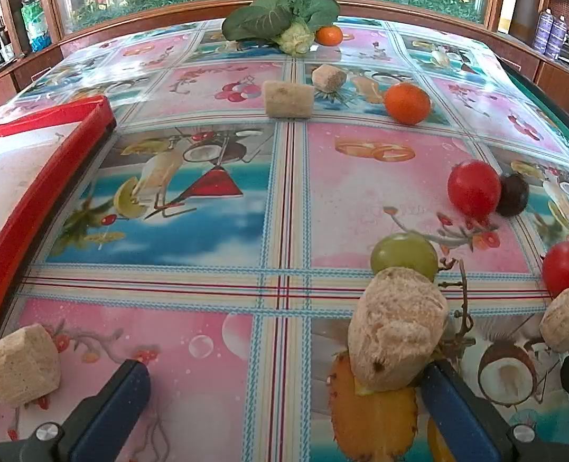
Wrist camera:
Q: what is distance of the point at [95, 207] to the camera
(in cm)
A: 16.8 centimeters or so.
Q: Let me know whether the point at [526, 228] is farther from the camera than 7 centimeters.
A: Yes.
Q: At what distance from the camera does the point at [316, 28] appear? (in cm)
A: It's about 35.0 centimeters away.
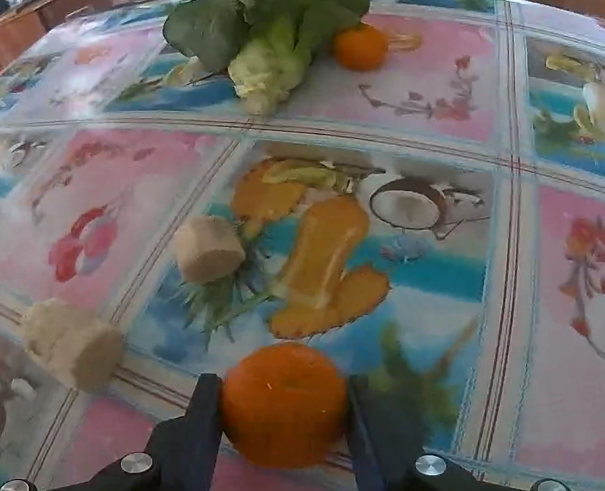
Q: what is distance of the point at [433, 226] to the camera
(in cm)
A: 16.3 centimeters or so.
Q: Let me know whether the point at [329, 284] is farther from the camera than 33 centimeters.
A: No.
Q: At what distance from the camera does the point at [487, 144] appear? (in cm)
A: It's about 19.0 centimeters away.
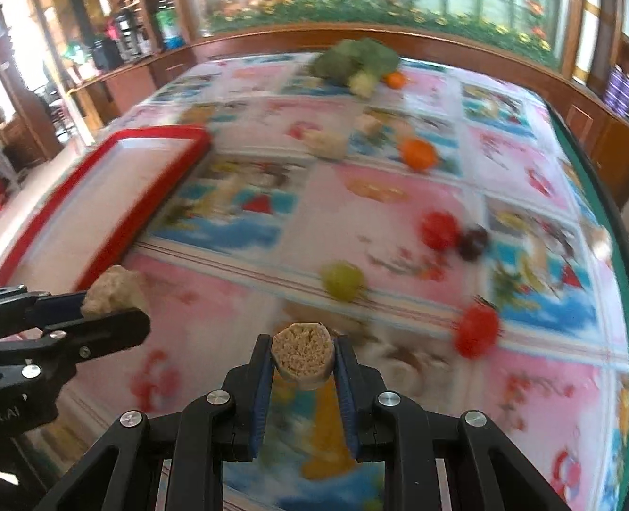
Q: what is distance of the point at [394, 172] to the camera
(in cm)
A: 25.8 centimeters or so.
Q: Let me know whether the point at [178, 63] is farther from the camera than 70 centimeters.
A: Yes.
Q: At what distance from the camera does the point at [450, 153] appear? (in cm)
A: It's about 27.6 centimeters away.
